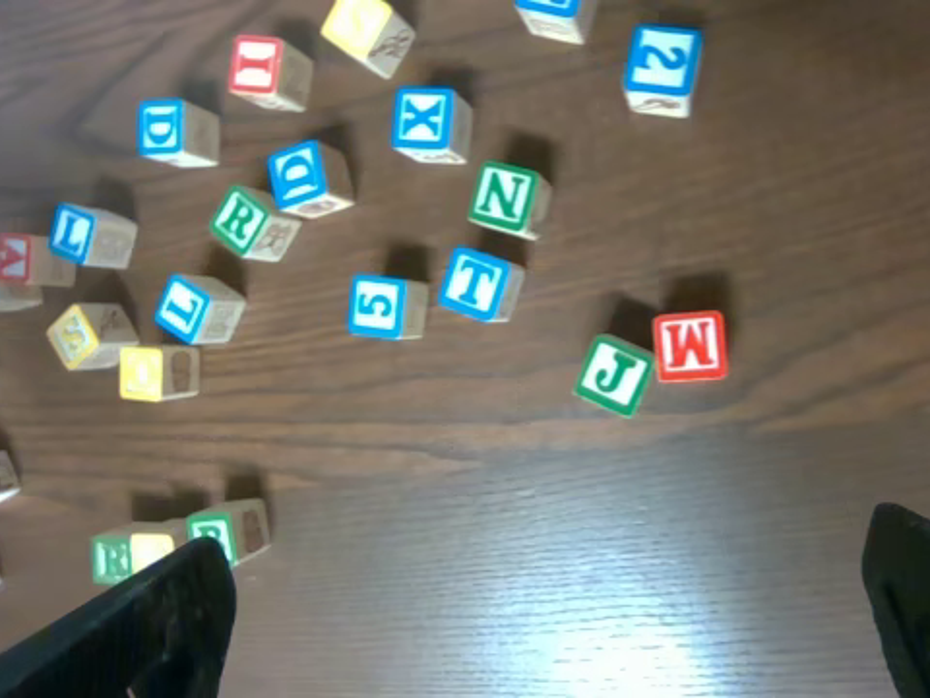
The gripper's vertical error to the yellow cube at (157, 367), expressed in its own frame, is 8.9cm down.
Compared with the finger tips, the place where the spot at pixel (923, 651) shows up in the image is lower.
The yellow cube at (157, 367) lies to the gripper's left.
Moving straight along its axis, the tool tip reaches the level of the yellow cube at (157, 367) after 24.7cm.
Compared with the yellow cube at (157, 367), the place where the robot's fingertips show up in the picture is lower.
